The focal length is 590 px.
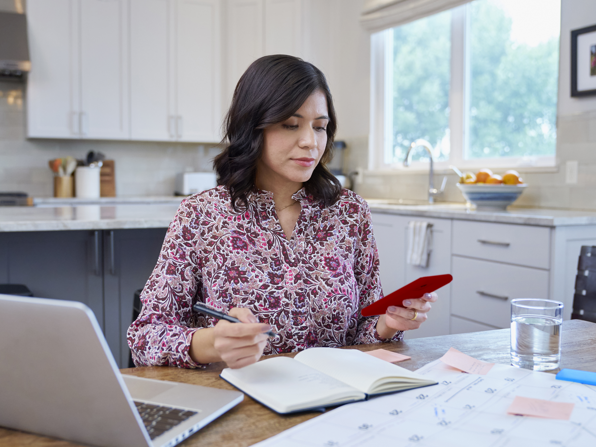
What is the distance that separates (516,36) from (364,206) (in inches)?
94.6

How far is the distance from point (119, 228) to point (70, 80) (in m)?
2.48

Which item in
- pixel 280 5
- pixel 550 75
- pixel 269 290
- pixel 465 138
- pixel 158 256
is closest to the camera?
pixel 269 290

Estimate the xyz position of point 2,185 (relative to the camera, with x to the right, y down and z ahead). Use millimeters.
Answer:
(-2236, -287, 4393)

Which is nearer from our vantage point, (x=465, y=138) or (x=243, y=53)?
(x=465, y=138)

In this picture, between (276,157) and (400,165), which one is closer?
(276,157)

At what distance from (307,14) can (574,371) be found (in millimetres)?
4065

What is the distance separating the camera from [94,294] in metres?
2.37

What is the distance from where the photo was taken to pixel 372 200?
13.8 ft

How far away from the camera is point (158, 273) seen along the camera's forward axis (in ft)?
3.86

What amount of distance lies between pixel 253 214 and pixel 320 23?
367 cm

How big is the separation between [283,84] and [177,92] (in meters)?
3.47

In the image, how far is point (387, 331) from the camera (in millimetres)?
1165

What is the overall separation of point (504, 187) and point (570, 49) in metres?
0.77

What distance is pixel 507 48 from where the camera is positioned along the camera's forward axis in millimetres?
3400

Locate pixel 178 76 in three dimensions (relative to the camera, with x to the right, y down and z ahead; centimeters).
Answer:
(-92, -113, 451)

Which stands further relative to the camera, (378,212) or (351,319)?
(378,212)

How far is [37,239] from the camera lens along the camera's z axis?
7.36 ft

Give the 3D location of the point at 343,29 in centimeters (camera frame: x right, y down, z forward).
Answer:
(36, -154, 468)

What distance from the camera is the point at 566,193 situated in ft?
9.60

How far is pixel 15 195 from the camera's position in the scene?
4.10 metres

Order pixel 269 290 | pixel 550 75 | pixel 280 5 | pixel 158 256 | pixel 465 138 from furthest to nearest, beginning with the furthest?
pixel 280 5 → pixel 465 138 → pixel 550 75 → pixel 158 256 → pixel 269 290

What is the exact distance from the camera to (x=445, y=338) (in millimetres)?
1163
